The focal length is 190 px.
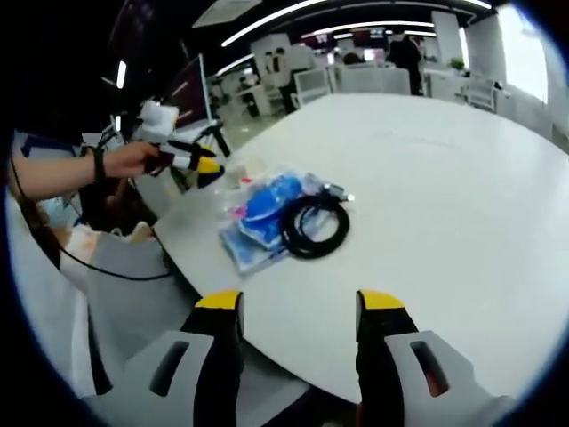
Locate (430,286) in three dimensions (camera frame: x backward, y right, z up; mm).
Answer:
(-171, 168, -95)

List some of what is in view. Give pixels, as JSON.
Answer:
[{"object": "black cable coil", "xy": [315, 229]}]

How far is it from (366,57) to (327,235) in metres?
3.501

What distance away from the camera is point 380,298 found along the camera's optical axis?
8.6 centimetres

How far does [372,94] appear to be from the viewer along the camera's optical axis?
33.77 inches

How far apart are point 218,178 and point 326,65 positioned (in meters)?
3.458

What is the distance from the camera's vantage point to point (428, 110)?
1.796 feet

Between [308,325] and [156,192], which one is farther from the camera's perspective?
[156,192]

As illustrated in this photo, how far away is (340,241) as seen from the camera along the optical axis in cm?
25.2

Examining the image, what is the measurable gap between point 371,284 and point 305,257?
99 millimetres

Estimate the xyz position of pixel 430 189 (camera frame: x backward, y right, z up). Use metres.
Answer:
(-0.278, 0.252, 0.035)

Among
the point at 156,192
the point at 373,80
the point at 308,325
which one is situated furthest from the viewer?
the point at 156,192

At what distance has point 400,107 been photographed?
620mm

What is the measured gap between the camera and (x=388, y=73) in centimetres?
78.6

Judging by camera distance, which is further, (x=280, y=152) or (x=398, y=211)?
(x=280, y=152)

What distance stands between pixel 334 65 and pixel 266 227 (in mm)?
3649

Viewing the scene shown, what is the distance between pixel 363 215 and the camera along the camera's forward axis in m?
0.285

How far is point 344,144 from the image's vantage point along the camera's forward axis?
47.0cm
